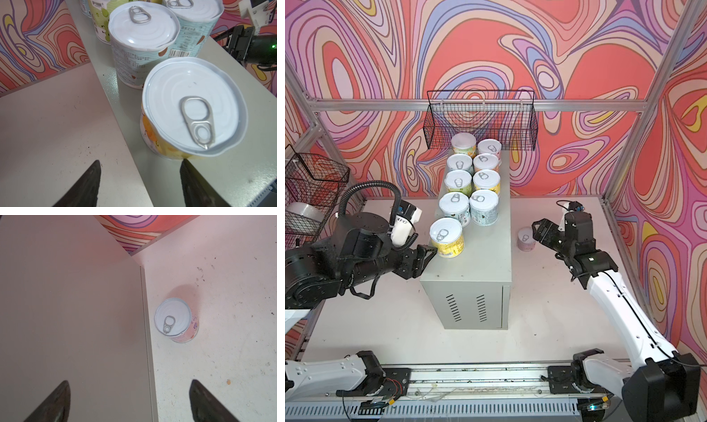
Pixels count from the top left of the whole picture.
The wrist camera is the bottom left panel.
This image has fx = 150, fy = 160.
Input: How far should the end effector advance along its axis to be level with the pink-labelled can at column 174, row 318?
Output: 0.183m
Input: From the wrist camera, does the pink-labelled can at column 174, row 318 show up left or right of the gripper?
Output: Right
